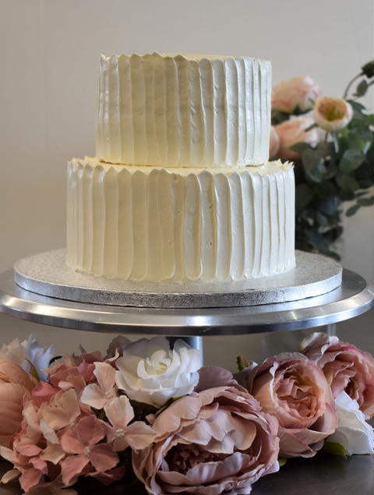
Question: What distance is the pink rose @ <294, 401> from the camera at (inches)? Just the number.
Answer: 30.6

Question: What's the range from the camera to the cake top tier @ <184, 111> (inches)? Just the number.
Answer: 32.1

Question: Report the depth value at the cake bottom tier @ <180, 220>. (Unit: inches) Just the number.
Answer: 31.4

